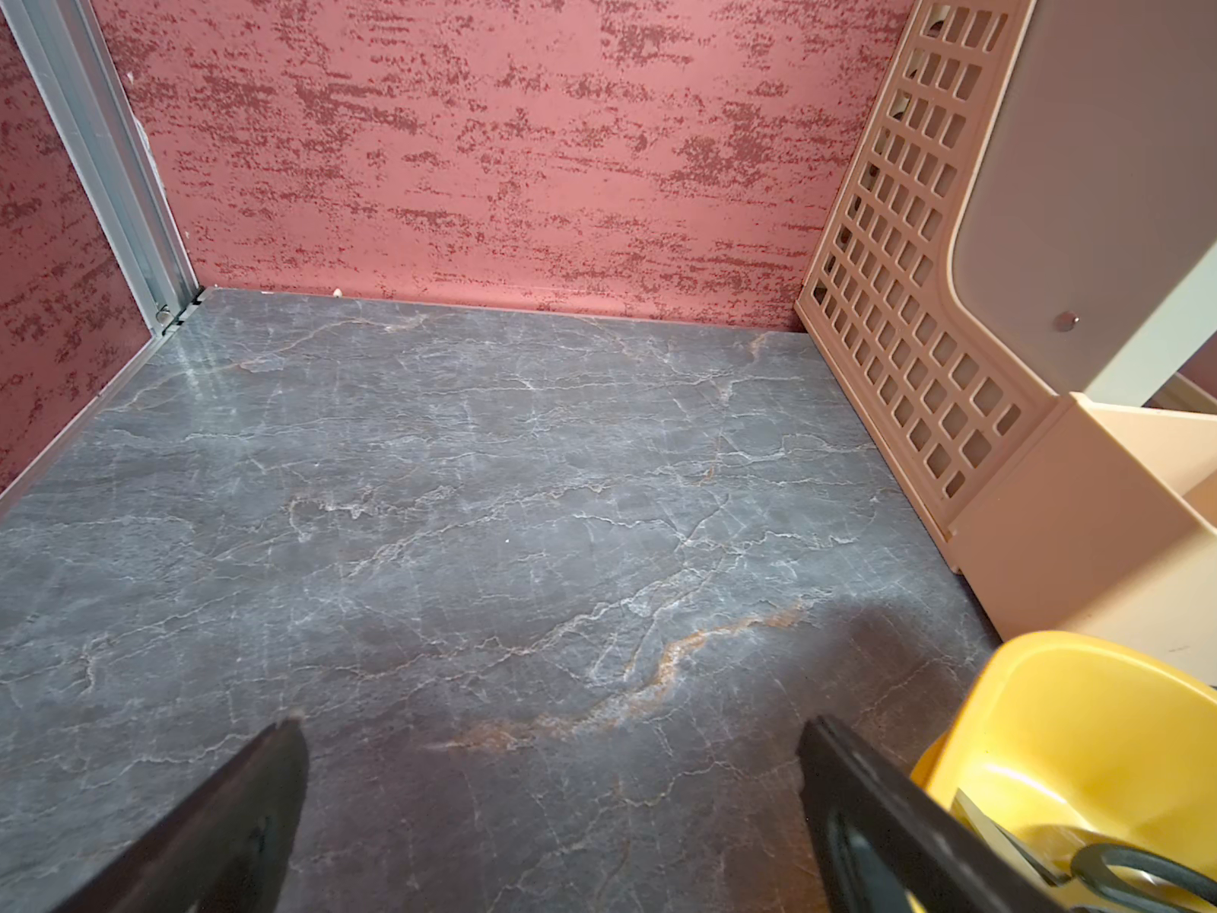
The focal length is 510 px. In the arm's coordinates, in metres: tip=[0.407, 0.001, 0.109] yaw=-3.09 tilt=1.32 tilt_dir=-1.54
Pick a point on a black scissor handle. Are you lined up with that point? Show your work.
Black scissor handle: pixel (1129, 869)
Spot straight below the gripper: (523, 878)
Error right in the picture: about 0.194 m
Error up in the picture: about 0.003 m
Picture right, in the arm's axes = (cos(yaw), sin(yaw)) = (cos(-3.09), sin(-3.09)) = (-0.999, -0.052)
Picture up, in the arm's axes = (-sin(yaw), cos(yaw)) = (0.052, -0.999)
Move = error right * picture right + error up * picture up = 0.194 * (-0.999, -0.052) + 0.003 * (0.052, -0.999) = (-0.194, -0.013) m
Target = tip + move = (0.407, 0.001) + (-0.194, -0.013) = (0.213, -0.012) m
Distance to move = sqrt((-0.194)^2 + (-0.013)^2) = 0.194 m
Lined up (within 0.02 m)? 0.194 >= 0.02, so no
